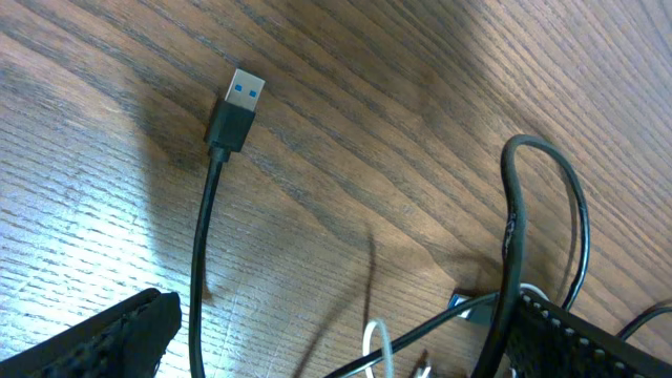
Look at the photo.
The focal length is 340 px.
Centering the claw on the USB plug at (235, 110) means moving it four centimetres left and four centimetres up.
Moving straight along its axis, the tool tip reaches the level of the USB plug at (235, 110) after six centimetres.
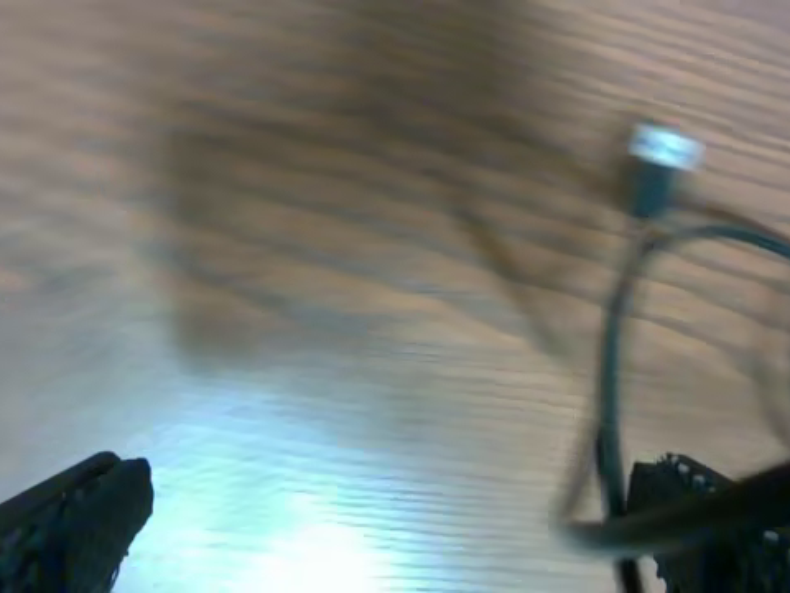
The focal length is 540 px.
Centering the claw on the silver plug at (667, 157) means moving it ten centimetres right and three centimetres up.
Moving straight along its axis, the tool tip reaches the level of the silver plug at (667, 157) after thirteen centimetres.
